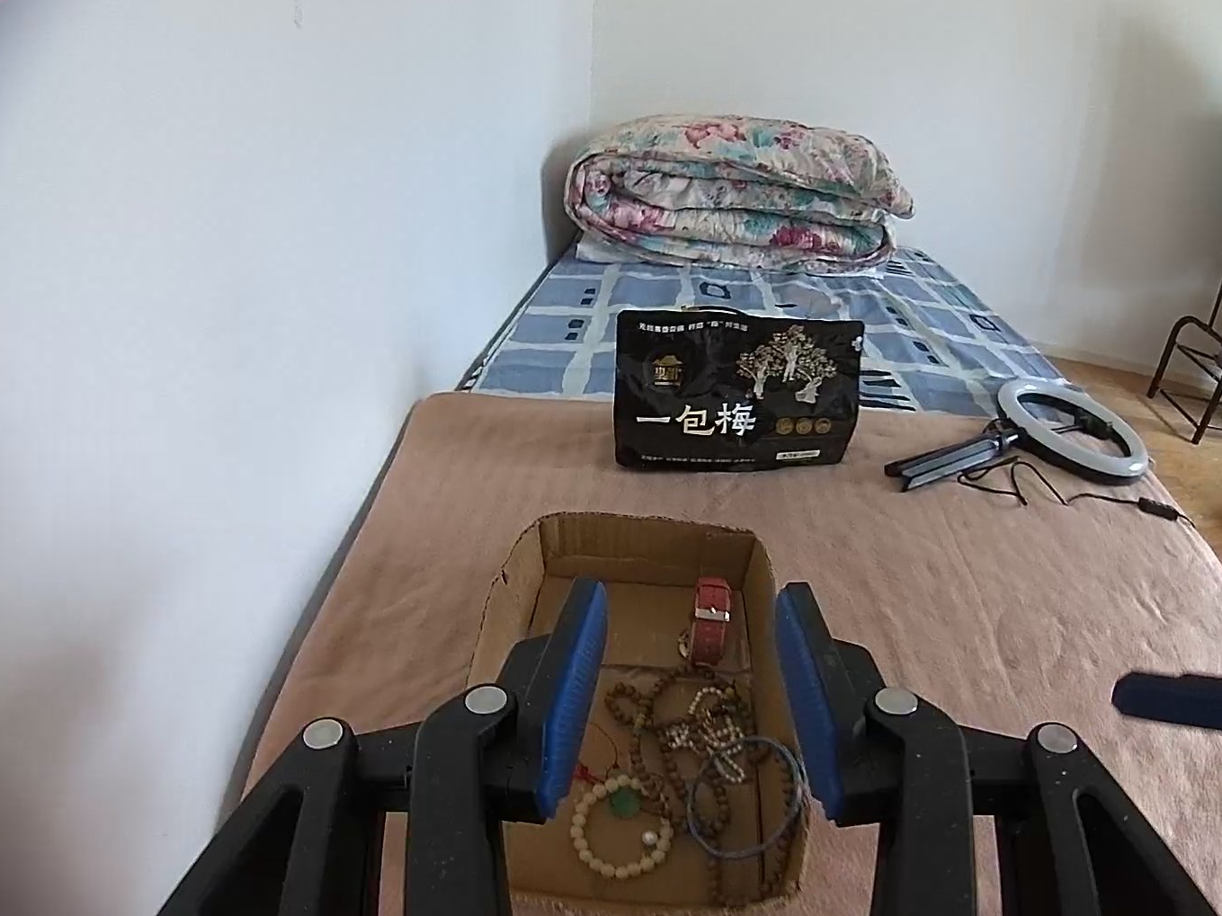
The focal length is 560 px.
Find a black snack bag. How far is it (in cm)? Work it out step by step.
Pixel: (712, 392)
Edge pixels: (615, 387), (858, 395)
Span in the image = √((858 - 615)² + (395 - 387)²) = 243 px
True span ≈ 23.5 cm
Distance = focal length · true span / span in the image = 560 · 23.5 / 243 = 54.2 cm
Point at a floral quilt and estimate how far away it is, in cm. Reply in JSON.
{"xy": [677, 190], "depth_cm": 104.7}
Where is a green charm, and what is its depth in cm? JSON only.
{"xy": [622, 802], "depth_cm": 26.9}
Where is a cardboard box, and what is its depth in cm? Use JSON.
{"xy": [647, 563], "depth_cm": 41.0}
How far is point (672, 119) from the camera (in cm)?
103.7
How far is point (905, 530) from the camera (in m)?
0.488
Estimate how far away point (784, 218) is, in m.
1.116
